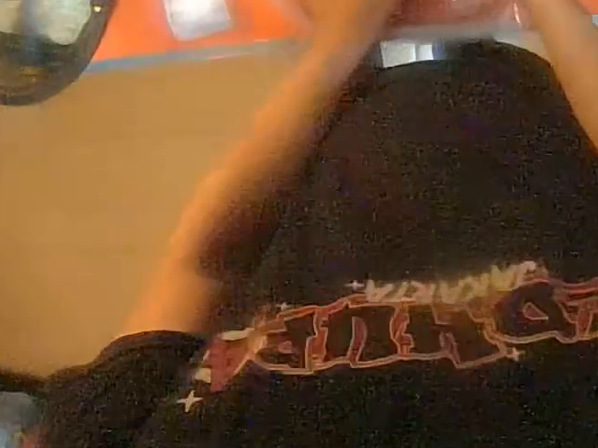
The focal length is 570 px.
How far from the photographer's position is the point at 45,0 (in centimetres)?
60.0

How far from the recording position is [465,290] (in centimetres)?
27.4

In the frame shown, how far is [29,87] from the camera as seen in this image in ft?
2.24

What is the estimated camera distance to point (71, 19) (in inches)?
24.02

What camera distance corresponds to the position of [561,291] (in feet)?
0.84

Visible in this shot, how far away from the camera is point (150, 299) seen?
0.38 metres

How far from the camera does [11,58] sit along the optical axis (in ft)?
2.16

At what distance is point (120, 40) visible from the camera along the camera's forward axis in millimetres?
889
